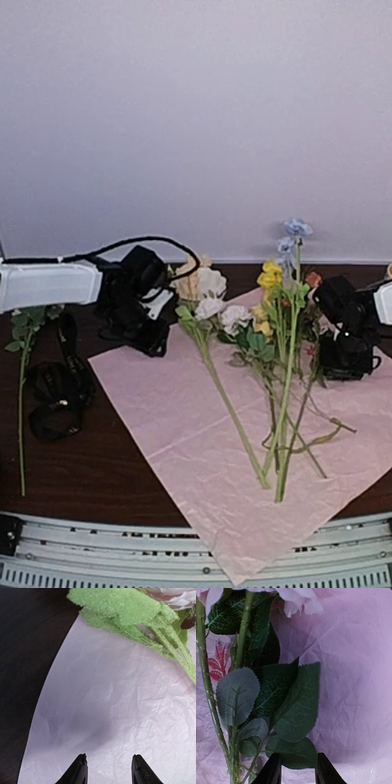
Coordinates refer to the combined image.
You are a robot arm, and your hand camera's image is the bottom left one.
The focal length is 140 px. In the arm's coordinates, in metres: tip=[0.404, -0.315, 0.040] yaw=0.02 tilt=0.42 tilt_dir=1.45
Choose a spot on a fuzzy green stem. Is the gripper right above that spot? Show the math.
Fuzzy green stem: pixel (186, 666)
Spot straight below the gripper: (107, 747)
Offset right in the image ≈ 0.066 m
Offset up in the image ≈ 0.074 m
Image right, in the arm's axes = (cos(yaw), sin(yaw)) = (cos(0.02), sin(0.02)) = (1.000, 0.020)
Image up, in the arm's axes = (-sin(yaw), cos(yaw)) = (-0.020, 1.000)
Move = offset right × image right + offset up × image up = 0.066 × (1.000, 0.020) + 0.074 × (-0.020, 1.000) = (0.065, 0.075) m
Goal = tip + move = (0.404, -0.315) + (0.065, 0.075) = (0.469, -0.240) m
Distance to move = √(0.065² + 0.075²) = 0.099 m
Lined up (within 0.02 m)? 0.099 ≥ 0.02, so no
